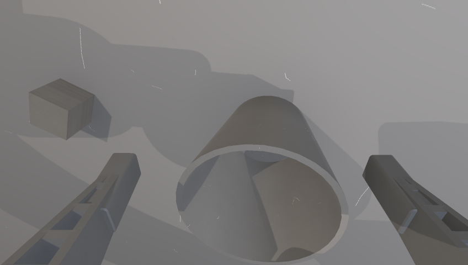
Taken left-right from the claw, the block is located 12.9 cm left.
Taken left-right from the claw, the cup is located 1.3 cm right.
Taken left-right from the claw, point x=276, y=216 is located 1.9 cm right.
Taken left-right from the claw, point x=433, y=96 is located 11.5 cm right.
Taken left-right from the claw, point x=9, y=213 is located 29.6 cm left.
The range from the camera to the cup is 17.9 cm.
